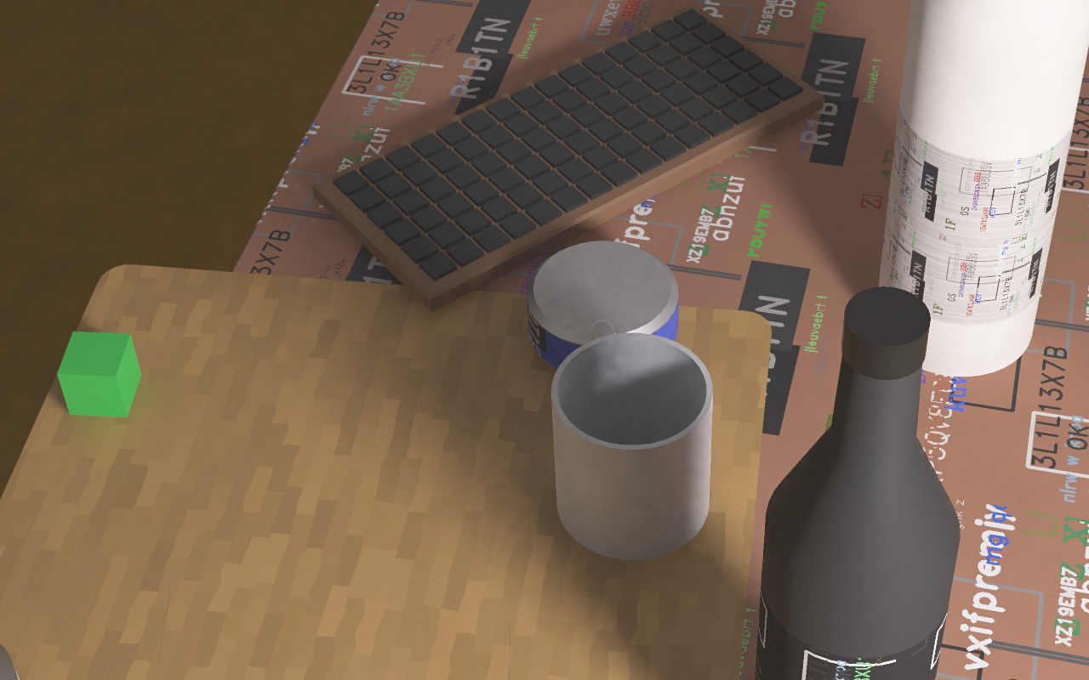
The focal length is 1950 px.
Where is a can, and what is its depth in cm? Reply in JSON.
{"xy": [598, 294], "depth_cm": 108.3}
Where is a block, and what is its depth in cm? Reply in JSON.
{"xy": [99, 374], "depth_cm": 105.7}
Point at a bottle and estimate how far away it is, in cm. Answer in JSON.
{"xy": [862, 520], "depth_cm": 72.8}
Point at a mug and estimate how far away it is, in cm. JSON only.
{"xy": [632, 410], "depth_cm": 102.7}
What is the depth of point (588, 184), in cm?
117.8
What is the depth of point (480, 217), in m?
1.160
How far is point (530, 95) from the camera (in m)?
1.241
